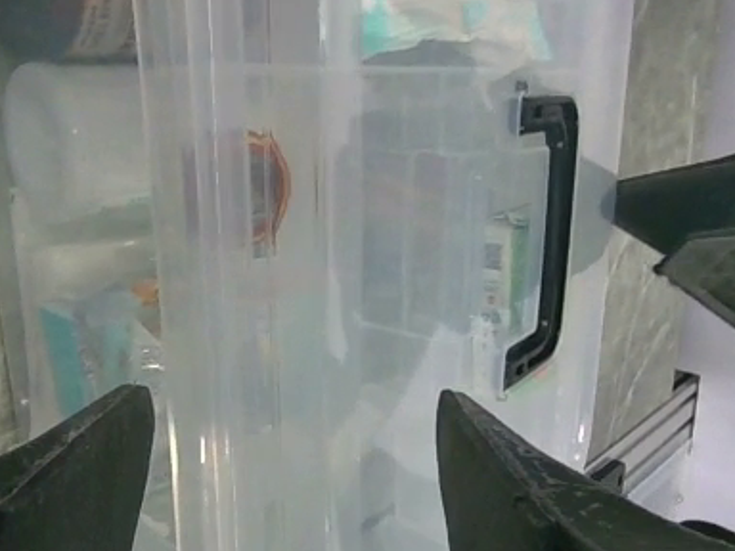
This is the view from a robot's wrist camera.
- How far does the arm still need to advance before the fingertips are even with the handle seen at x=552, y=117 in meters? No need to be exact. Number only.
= 0.10
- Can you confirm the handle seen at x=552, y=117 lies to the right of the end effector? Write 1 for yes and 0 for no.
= 1
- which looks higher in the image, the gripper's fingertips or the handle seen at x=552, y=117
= the handle seen at x=552, y=117
